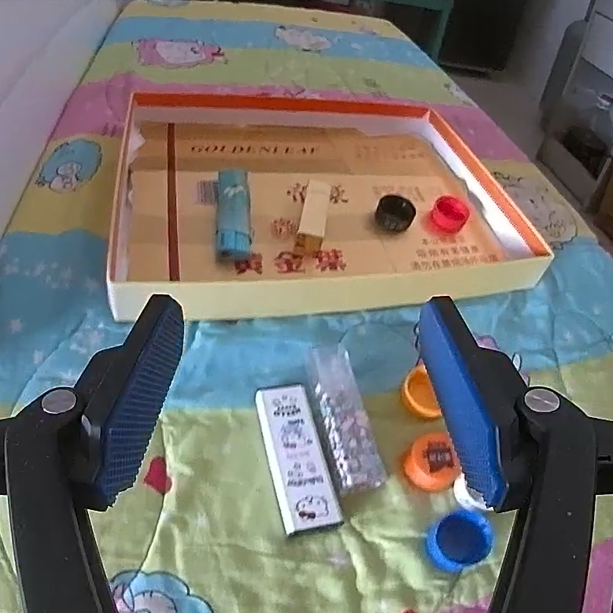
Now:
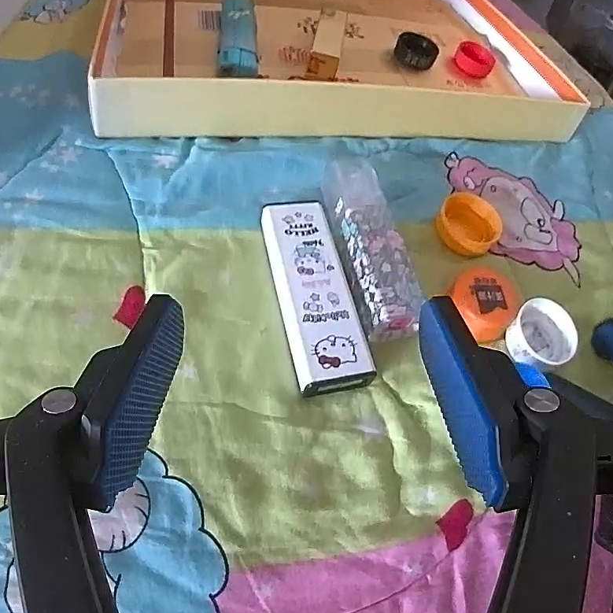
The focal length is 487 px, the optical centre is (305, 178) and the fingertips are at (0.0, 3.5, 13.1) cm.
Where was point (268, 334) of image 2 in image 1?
[262, 493]
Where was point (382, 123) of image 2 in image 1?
[359, 300]
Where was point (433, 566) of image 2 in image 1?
out of view
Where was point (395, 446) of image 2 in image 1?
[357, 571]
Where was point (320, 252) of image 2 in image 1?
[302, 429]
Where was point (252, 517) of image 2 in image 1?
out of view
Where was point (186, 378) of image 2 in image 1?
[200, 526]
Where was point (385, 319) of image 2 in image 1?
[350, 484]
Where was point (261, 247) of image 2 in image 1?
[256, 422]
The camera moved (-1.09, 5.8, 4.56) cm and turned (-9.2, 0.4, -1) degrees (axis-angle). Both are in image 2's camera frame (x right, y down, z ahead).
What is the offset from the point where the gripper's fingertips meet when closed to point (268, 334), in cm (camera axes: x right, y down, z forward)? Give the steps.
In image 1: (262, 493)
Lens distortion: too large to triangulate
Depth by eye ≈ 16.7 cm
Right of the camera ≈ -1.3 cm
Down from the camera ≈ 5.6 cm
Offset = (right, down, depth) - fingertips = (-1.3, 5.6, 16.7) - (0.0, 3.5, 13.1) = (-1.3, 2.1, 3.6) cm
Would closing now pinch that exact spot? no
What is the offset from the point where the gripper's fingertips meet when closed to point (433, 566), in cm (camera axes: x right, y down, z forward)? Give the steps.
In image 1: out of view, so can't triangulate
Depth by eye ≈ 11.2 cm
Right of the camera ≈ 4.0 cm
Down from the camera ≈ 12.2 cm
Offset = (right, down, depth) - fingertips = (4.0, 12.2, 11.2) - (0.0, 3.5, 13.1) = (4.0, 8.7, -1.9) cm
Would closing now pinch that exact spot? no
